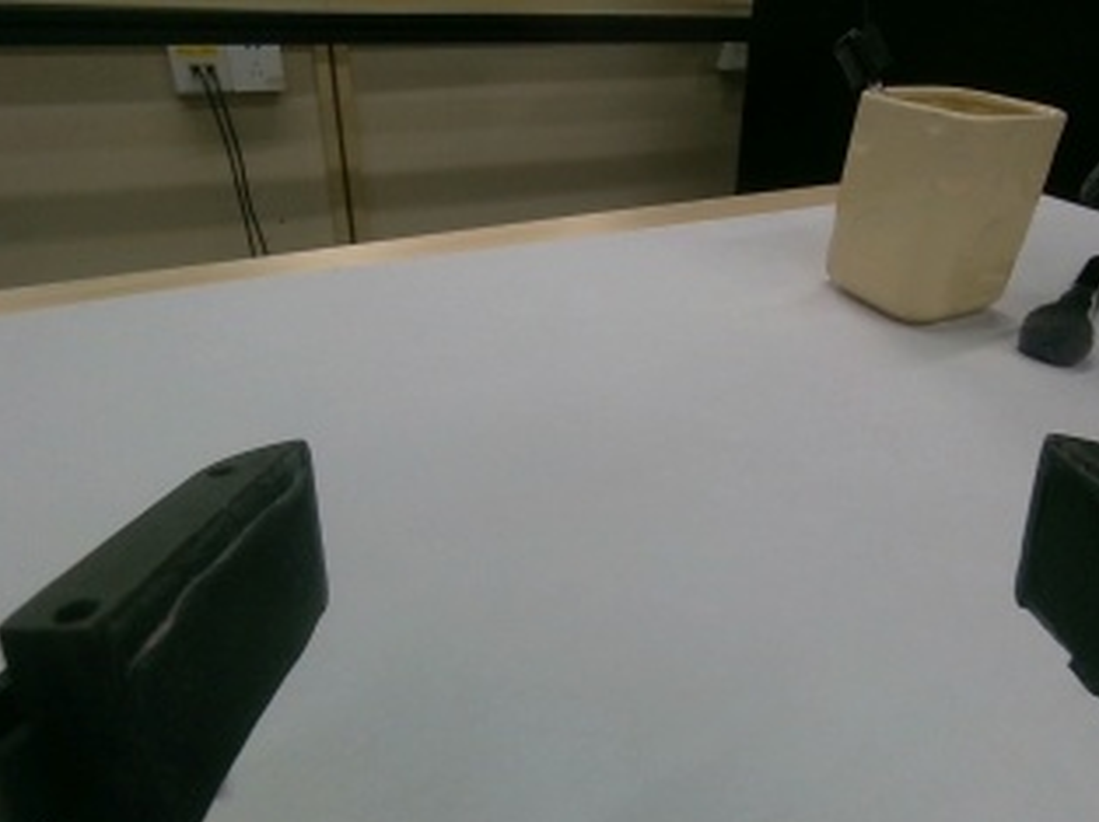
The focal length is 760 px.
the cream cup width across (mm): 98
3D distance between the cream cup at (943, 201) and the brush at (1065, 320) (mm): 86
